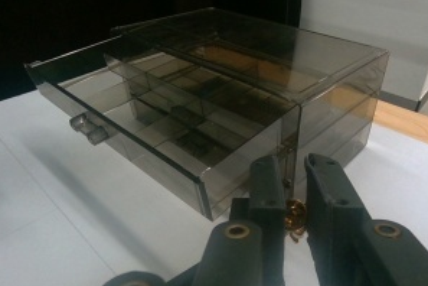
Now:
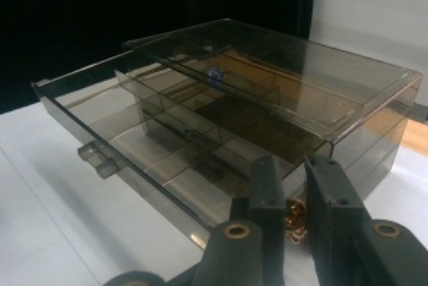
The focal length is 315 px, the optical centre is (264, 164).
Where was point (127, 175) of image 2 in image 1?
[116, 141]
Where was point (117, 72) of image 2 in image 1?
[107, 56]
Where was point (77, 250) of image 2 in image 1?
[70, 220]
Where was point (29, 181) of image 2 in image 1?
[23, 161]
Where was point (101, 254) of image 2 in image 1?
[94, 223]
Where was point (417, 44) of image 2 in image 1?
[403, 39]
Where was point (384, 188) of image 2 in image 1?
[359, 161]
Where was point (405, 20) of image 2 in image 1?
[391, 16]
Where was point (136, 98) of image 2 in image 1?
[125, 82]
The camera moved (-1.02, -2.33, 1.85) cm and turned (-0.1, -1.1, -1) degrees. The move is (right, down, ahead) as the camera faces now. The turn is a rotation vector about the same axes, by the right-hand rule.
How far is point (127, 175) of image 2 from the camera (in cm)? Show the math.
Match in image 1: (116, 141)
Lens distortion: small
With the camera's turn undone = (116, 141) rotated by (0.1, 1.1, 1) degrees = (124, 138)
Parallax in y = 138 − 175 = -37 px
Pixels from centre = 138 − 164 = -26 px
Depth = (focal length × move down − pixels from centre × move ahead) ÷ parallax = (315 × (-2.33) − (-26) × 1.85) ÷ (-37) = (-733.95 − (-48.1)) ÷ (-37) = -685.85 ÷ (-37) = 18.5 cm
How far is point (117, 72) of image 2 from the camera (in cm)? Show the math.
Match in image 1: (107, 56)
Lens distortion: small
With the camera's turn undone = (107, 56) rotated by (0.1, 1.1, 1) degrees = (116, 54)
Parallax in y = 54 − 72 = -18 px
Pixels from centre = 54 − 164 = -110 px
Depth = (focal length × move down − pixels from centre × move ahead) ÷ parallax = (315 × (-2.33) − (-110) × 1.85) ÷ (-18) = (-733.95 − (-203.5)) ÷ (-18) = -530.45 ÷ (-18) = 29.5 cm
